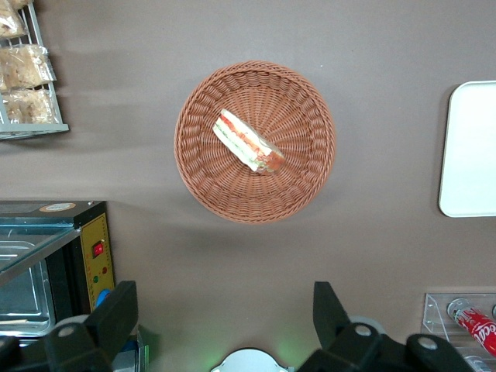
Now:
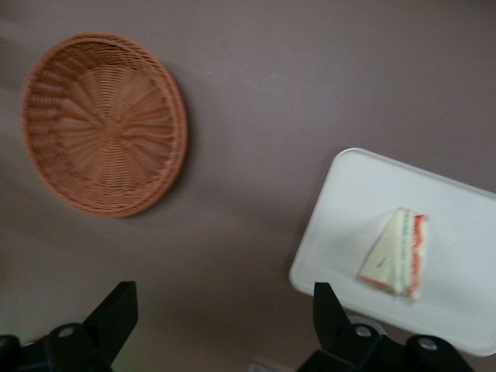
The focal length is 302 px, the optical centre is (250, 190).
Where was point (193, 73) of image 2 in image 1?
[307, 71]
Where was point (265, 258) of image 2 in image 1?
[413, 203]
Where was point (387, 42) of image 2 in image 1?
out of view
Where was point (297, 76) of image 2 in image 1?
[399, 41]
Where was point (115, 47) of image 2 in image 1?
[247, 72]
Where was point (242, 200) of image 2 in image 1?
[380, 163]
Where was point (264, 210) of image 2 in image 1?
[401, 164]
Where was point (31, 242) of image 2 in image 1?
[202, 270]
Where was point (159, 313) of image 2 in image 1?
[334, 286]
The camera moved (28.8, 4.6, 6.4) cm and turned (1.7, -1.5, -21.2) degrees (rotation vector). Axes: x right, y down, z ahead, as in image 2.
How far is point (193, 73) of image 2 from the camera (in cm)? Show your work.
Match in image 1: (307, 71)
Lens distortion: small
Corrected for the turn = (307, 71) rotated by (-1.7, 1.5, 21.2) degrees = (352, 110)
Shift in x = 352 - 193 = 159 px
Pixels from centre = 352 - 250 = 102 px
Depth = (focal length * move right - pixels from centre * move ahead) / shift = (302 * 28.8 - 102 * 6.4) / 159 = (8697.6 - 652.8) / 159 = 8044.8 / 159 = 50.6 cm
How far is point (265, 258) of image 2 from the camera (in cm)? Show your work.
Match in image 1: (413, 203)
Lens distortion: small
Corrected for the turn = (413, 203) rotated by (-1.7, 1.5, 21.2) degrees = (406, 273)
Shift in x = 406 - 265 = 141 px
Pixels from centre = 406 - 250 = 156 px
Depth = (focal length * move right - pixels from centre * move ahead) / shift = (302 * 28.8 - 156 * 6.4) / 141 = (8697.6 - 998.4) / 141 = 7699.2 / 141 = 54.6 cm
